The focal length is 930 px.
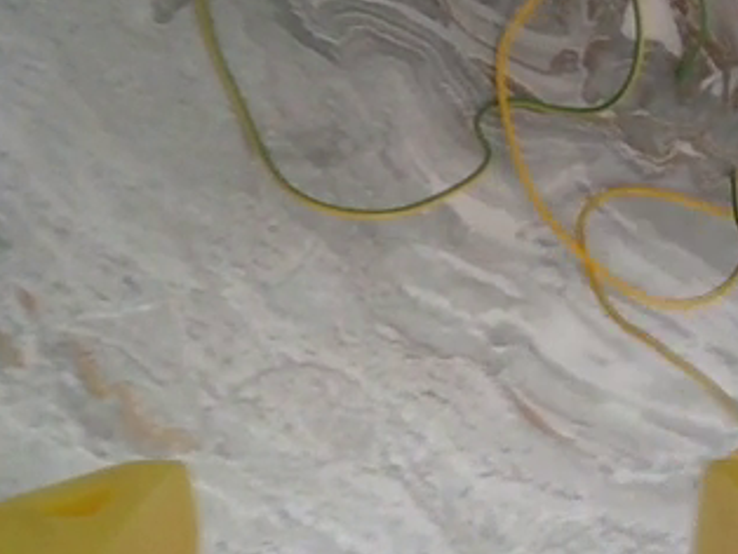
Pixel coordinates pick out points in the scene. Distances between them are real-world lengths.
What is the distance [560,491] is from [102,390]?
114 mm

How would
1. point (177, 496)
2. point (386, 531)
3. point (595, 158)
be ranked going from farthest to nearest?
point (595, 158), point (386, 531), point (177, 496)

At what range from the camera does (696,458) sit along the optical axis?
0.830 ft

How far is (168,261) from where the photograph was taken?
0.194m

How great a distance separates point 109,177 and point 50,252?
0.060 ft

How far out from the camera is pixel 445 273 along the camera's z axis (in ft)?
0.722

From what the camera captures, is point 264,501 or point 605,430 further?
point 605,430

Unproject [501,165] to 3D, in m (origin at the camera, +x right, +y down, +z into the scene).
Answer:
(0.033, -0.028, 0.226)

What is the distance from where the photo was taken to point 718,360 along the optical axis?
0.256 metres

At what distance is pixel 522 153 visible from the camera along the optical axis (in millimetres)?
228

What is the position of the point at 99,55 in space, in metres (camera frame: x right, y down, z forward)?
(-0.054, -0.045, 0.187)

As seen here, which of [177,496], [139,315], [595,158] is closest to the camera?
[177,496]

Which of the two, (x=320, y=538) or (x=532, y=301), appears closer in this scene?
(x=320, y=538)

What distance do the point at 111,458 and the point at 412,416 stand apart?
0.066 m

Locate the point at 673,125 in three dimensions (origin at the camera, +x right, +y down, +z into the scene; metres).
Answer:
(0.085, -0.042, 0.249)

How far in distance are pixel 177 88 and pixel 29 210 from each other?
0.125ft

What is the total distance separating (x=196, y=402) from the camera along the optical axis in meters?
0.197

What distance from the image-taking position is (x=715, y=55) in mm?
255

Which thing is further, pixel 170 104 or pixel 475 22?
pixel 475 22

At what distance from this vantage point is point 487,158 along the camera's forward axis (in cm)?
22.4

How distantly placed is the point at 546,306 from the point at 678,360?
0.151 ft

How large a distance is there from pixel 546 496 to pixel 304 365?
7.3 cm

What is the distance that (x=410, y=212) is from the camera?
0.709ft
